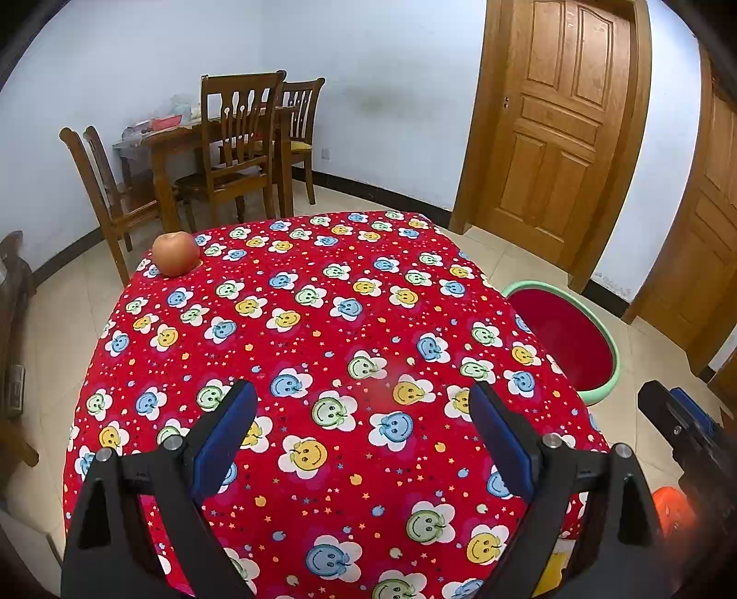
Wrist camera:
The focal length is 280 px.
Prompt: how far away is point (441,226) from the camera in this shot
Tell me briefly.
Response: The scene depth at point (441,226) is 180.0 cm.

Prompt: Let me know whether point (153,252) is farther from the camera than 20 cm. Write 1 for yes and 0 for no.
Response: 1

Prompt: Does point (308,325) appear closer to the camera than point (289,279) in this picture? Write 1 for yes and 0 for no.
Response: 1

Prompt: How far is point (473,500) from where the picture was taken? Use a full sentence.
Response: In this image, the depth of point (473,500) is roughly 16.8 cm.

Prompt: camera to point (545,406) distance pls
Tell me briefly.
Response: In camera coordinates, point (545,406) has a depth of 23.1 cm.

